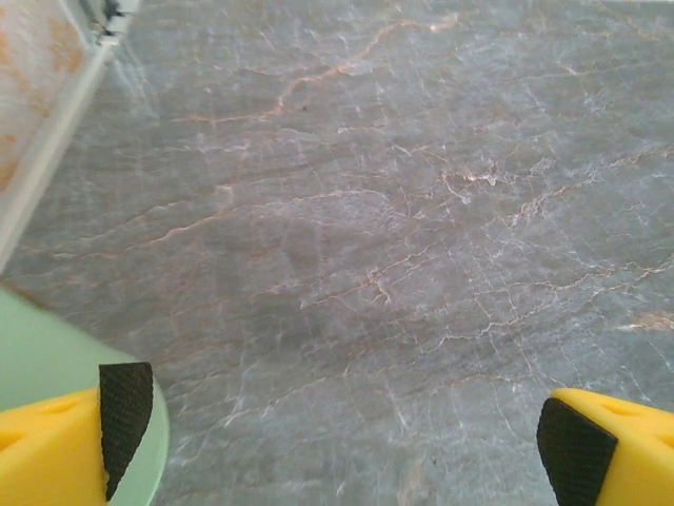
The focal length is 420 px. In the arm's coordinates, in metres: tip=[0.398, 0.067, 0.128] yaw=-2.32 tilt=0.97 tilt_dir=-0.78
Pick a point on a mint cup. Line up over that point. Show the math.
Mint cup: pixel (42, 358)
Spot straight below the gripper: (331, 450)
Gap right in the image ~ -0.091 m
Gap up in the image ~ 0.020 m
Image right, in the arm's axes = (cos(yaw), sin(yaw)) = (cos(-2.32), sin(-2.32)) = (-0.681, -0.732)
Image up, in the arm's axes = (-sin(yaw), cos(yaw)) = (0.732, -0.681)
Move = gap right * image right + gap up * image up = -0.091 * (-0.681, -0.732) + 0.020 * (0.732, -0.681) = (0.077, 0.053) m
Goal = tip + move = (0.398, 0.067) + (0.077, 0.053) = (0.475, 0.120) m
Length of the move = sqrt(0.077**2 + 0.053**2) = 0.093 m
Lined up before moving (within 0.02 m)? 0.093 >= 0.02, so no
